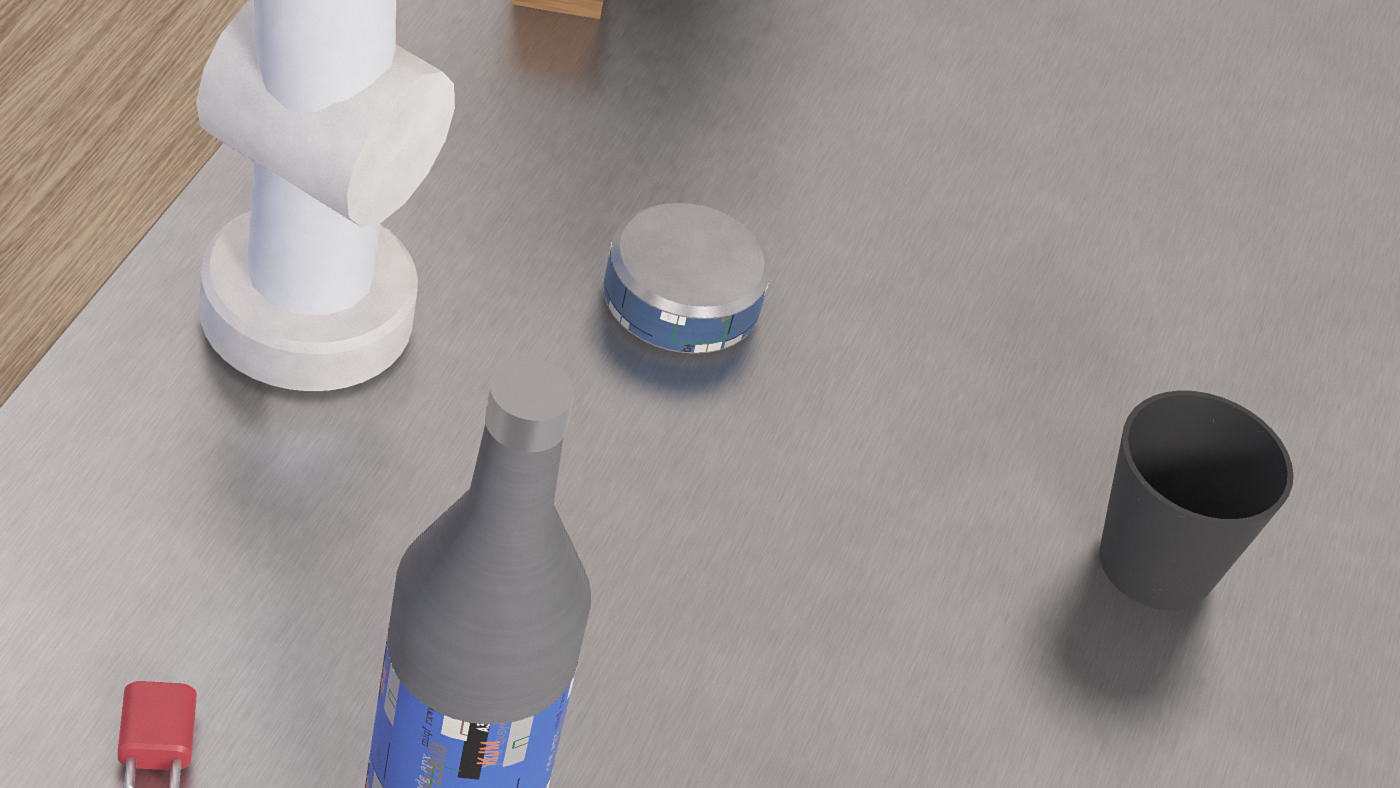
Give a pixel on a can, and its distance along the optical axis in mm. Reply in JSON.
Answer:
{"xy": [686, 278], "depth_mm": 1383}

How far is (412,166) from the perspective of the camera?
126.8cm

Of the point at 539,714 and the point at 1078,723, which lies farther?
the point at 1078,723

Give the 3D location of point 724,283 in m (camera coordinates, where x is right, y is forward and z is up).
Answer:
(0.013, 1.385, 0.057)

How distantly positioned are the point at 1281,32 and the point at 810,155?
0.354 meters

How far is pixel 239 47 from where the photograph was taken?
122.9 cm

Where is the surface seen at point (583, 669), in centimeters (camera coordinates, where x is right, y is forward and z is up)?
(-5.4, 124.4, -12.9)

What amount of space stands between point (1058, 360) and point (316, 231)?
416 millimetres

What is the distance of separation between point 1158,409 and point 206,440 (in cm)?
46.8

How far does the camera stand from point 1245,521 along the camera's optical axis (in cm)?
126.7

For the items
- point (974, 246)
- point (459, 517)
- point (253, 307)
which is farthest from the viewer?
point (974, 246)

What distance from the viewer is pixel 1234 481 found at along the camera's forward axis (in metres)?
1.335

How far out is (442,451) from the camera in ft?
4.330

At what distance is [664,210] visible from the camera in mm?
1415

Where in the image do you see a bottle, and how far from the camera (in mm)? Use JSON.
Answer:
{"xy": [488, 611], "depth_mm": 994}

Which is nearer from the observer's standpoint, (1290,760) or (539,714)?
(539,714)

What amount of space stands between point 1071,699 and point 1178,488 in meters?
0.139

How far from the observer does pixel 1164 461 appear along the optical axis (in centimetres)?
134.5

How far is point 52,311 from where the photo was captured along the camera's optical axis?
2.429m
